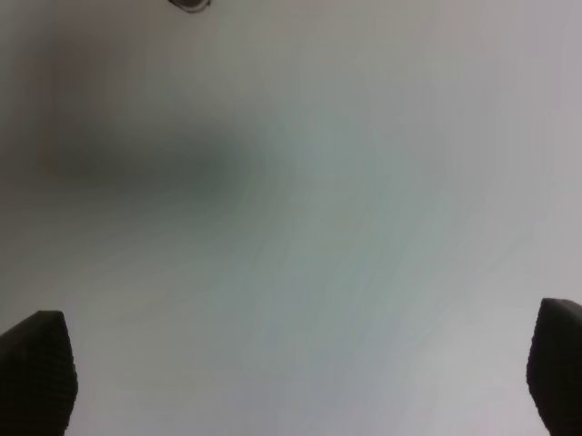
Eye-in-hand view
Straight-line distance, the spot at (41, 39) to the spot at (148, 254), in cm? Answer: 13.0 cm
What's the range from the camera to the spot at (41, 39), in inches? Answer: 11.8 in
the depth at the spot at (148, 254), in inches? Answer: 11.5 in
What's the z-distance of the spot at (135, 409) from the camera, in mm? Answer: 284 mm
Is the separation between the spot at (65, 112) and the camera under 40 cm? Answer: yes
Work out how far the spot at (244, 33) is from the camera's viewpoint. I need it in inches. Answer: 12.0 in
